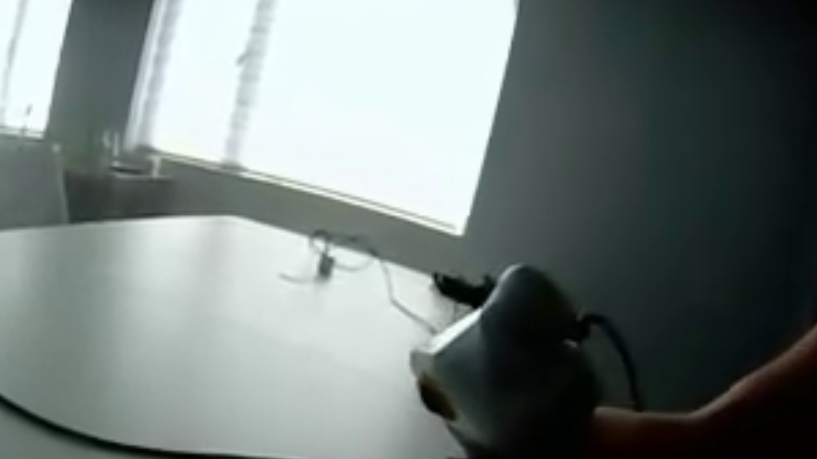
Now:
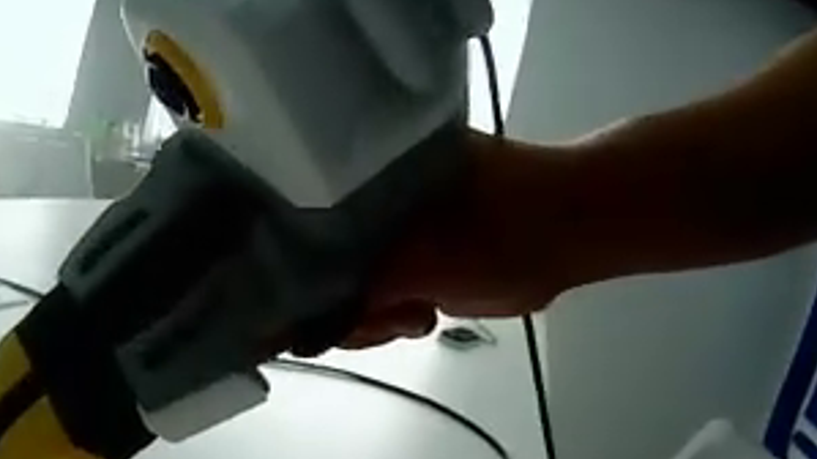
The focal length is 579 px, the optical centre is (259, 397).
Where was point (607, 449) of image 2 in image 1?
hidden
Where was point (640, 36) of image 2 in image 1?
[633, 28]
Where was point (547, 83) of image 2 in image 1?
[537, 79]
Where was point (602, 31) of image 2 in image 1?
[593, 23]
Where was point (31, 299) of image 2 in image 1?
out of view
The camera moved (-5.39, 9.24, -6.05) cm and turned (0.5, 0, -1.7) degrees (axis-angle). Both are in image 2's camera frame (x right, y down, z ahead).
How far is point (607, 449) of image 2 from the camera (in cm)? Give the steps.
Same point in image 1: hidden, so can't triangulate
Depth by eye ≈ 218.1 cm
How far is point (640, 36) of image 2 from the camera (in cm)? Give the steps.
Same point in image 1: (633, 28)
Lens distortion: too large to triangulate
Depth by eye ≈ 166.3 cm
